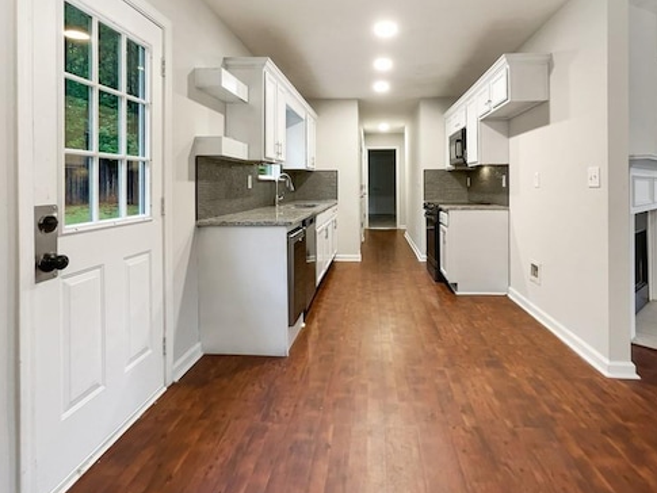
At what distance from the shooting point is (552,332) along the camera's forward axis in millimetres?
2978

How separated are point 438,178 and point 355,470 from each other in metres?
4.98

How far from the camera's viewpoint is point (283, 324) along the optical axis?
2.74 m

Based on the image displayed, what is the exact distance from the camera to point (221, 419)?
204 cm

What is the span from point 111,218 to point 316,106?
188 inches

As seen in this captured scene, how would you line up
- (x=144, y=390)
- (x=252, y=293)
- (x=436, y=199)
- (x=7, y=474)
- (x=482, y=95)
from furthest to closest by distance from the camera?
1. (x=436, y=199)
2. (x=482, y=95)
3. (x=252, y=293)
4. (x=144, y=390)
5. (x=7, y=474)

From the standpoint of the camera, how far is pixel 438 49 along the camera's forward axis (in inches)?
147

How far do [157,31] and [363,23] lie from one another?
5.55 feet

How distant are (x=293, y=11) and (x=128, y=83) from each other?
1.58 metres

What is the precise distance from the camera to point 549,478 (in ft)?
4.94

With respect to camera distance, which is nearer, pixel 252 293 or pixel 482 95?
pixel 252 293

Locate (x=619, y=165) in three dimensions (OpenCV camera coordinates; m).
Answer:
(1.75, -0.48, 2.22)

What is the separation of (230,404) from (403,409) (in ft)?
2.94

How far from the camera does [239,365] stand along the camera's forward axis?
2.66 meters

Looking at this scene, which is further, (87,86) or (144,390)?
(144,390)

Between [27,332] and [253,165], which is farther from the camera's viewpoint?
[253,165]

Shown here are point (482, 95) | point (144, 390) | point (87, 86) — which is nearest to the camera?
point (87, 86)

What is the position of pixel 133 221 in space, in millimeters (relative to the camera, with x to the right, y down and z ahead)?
(-943, -129, 2027)

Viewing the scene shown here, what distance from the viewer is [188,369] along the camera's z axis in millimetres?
2617

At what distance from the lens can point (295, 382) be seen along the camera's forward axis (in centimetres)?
238

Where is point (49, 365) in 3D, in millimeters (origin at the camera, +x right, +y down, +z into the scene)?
(-995, 421, 1548)

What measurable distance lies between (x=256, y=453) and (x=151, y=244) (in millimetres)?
1162

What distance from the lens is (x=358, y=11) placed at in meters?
2.93
